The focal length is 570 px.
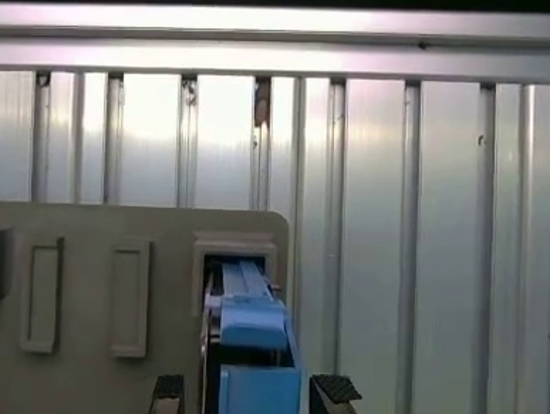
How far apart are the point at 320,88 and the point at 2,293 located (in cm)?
19.9

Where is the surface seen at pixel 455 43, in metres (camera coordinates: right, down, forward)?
(0.096, -0.088, 0.309)

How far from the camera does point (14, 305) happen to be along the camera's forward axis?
0.930ft

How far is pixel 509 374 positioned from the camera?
1.036 feet

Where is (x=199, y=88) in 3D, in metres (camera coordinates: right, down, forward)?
(-0.041, -0.064, 0.299)

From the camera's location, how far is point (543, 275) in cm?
31.6

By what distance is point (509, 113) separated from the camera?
31.3 centimetres

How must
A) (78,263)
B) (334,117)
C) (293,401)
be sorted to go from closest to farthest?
(293,401) → (78,263) → (334,117)

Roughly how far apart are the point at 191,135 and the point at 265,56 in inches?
2.30

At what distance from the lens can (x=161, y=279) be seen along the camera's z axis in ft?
0.946

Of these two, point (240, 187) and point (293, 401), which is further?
point (240, 187)

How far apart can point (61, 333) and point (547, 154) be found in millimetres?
274

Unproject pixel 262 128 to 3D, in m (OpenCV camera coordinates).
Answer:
(-0.007, -0.043, 0.307)

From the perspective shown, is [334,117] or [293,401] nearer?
[293,401]

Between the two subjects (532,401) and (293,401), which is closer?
(293,401)

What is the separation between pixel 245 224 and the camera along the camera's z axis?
294mm

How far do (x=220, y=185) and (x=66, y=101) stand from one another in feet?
0.314

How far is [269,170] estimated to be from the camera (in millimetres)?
304

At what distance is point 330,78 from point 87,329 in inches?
7.26

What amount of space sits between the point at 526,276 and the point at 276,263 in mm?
140

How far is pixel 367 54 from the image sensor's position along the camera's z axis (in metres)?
0.306

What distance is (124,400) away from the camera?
0.289 meters

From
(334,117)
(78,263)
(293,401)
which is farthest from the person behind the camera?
(334,117)
